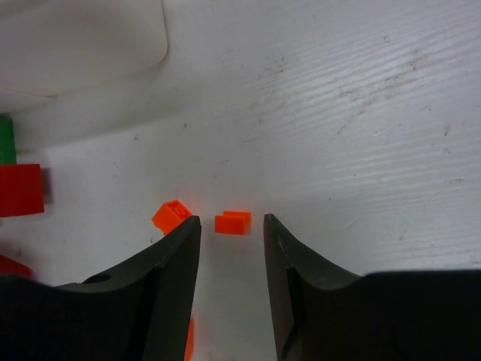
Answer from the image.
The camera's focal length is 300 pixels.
Operator: How far is the green lego @ (7, 139) from the end effector fingertips?
A: 0.29 meters B: 0.10 meters C: 0.17 meters D: 0.06 meters
Robot: C: 0.17 meters
Operator: distance from fingertips to the small orange lego @ (173, 213)?
A: 0.05 meters B: 0.03 meters C: 0.09 meters
Robot: B: 0.03 meters
